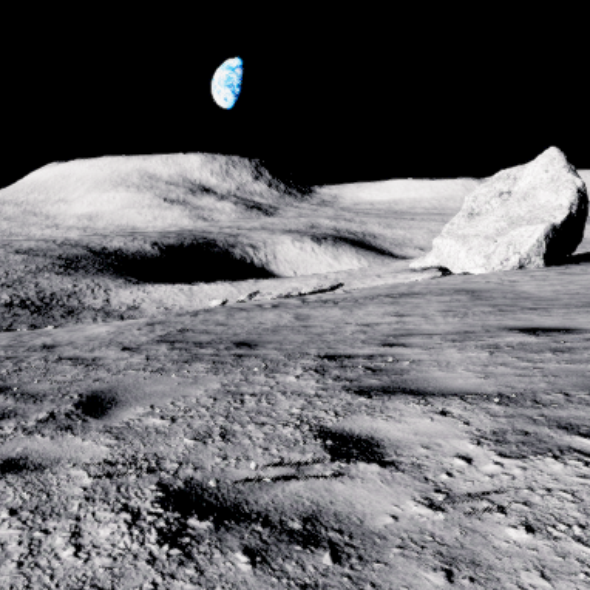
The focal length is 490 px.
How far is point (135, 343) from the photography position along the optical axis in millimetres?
8813

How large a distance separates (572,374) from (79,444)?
12.3 ft

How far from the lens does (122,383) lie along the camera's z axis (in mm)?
4952

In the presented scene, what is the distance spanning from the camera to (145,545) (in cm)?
183

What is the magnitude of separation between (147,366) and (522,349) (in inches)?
168

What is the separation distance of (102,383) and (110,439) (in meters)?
2.04

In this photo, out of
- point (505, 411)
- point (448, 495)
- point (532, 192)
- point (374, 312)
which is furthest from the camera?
point (532, 192)

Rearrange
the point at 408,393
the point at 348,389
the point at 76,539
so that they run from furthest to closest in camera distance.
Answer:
the point at 348,389 → the point at 408,393 → the point at 76,539

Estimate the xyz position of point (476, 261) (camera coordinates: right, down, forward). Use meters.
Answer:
(8.10, -1.28, 24.41)

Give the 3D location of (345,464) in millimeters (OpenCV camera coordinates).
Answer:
(263, 928, 2643)

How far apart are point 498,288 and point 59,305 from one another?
50941 millimetres

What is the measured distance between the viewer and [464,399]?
11.7 ft

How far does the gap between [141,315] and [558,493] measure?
5066cm

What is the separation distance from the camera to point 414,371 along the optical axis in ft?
15.6

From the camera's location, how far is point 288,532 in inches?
76.6

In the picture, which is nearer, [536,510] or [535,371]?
[536,510]

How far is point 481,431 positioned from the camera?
9.71 ft

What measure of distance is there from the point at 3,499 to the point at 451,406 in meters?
2.79

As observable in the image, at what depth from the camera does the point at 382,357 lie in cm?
582

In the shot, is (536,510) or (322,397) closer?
(536,510)

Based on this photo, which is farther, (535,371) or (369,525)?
(535,371)

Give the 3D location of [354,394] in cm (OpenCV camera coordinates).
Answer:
(45, 81, 392)

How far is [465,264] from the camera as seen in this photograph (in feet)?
81.6
